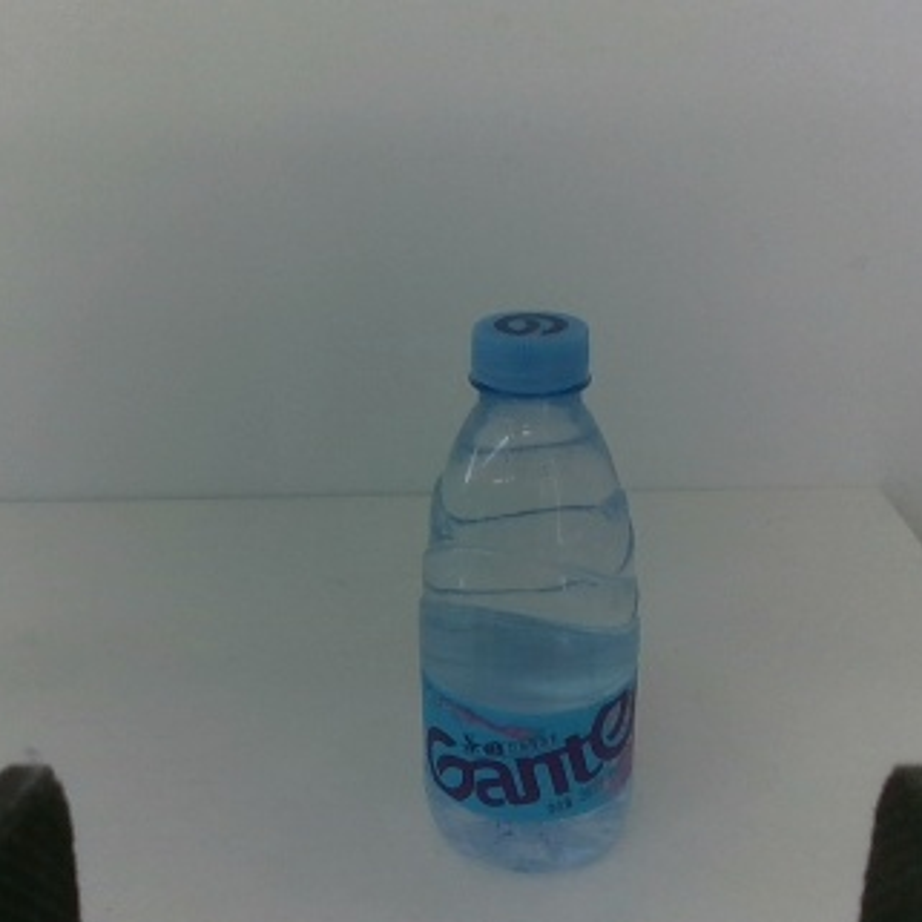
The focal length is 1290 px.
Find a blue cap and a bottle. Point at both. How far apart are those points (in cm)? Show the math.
Blue cap: at (527, 343), depth: about 33.7 cm
Bottle: at (527, 561), depth: about 35.4 cm
Gap in the image plane: about 5.7 cm
Depth gap = 35.4 - 33.7 = 1.7 cm
Total distance = sqrt(gap in the image plane^2 + depth gap^2) = sqrt(5.7^2 + 1.7^2) = 5.9 cm
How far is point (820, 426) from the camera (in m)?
0.640
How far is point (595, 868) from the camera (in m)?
0.396
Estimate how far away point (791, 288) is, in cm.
61.0
